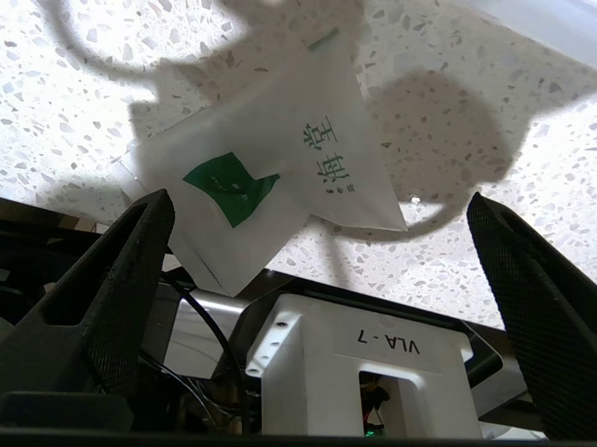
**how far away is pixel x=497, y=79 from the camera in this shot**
Maybe 0.129 meters.

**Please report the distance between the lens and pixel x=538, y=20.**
0.120 meters, roughly.

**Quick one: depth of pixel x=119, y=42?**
It's about 0.123 meters away.

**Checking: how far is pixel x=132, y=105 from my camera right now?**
0.138 meters.

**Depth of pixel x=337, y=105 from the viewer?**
The depth is 0.118 meters.

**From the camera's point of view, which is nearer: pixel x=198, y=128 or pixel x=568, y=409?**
Should be pixel x=568, y=409.

